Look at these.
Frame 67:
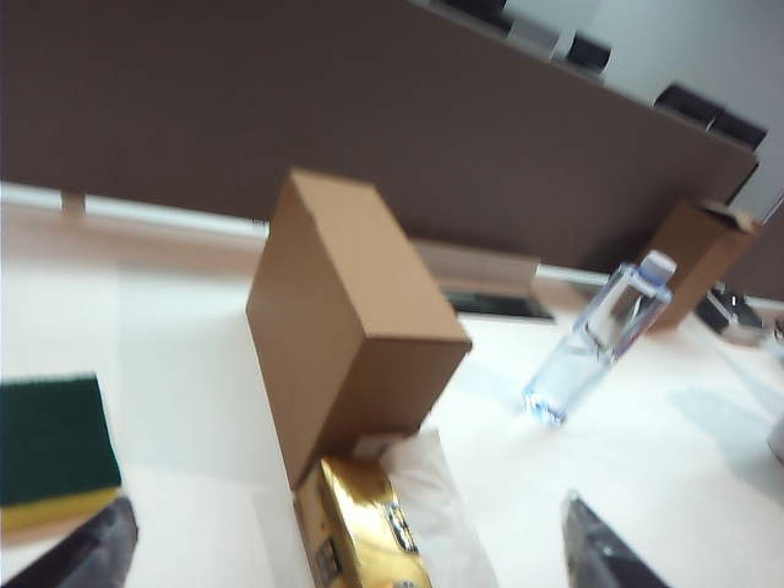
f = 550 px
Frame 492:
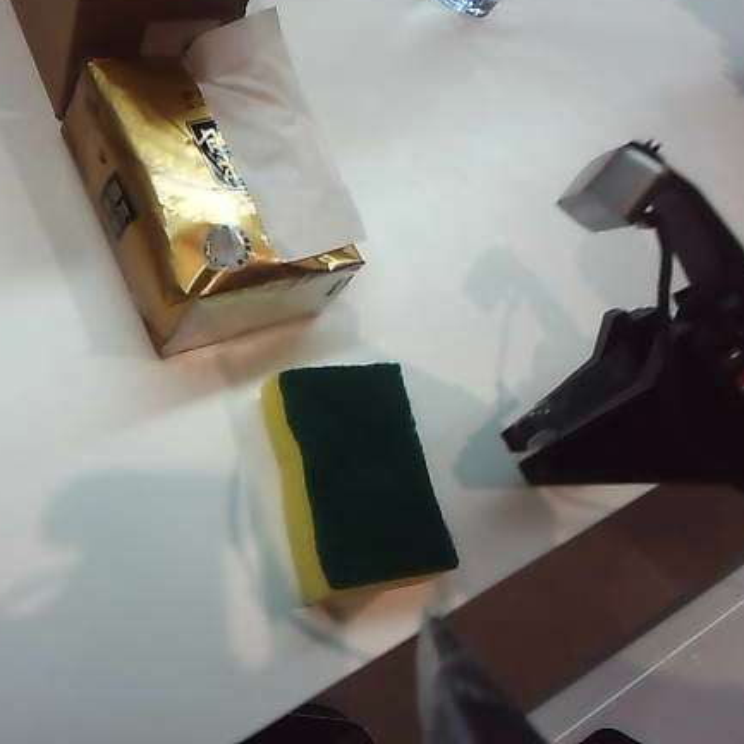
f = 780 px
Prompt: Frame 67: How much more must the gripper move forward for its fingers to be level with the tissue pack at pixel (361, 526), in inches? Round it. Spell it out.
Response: eight inches

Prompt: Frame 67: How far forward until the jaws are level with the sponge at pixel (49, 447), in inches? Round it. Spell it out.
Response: eight inches

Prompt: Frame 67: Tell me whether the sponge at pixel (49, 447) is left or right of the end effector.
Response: left

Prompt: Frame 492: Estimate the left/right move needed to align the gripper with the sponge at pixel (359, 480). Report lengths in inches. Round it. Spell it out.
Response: right two inches

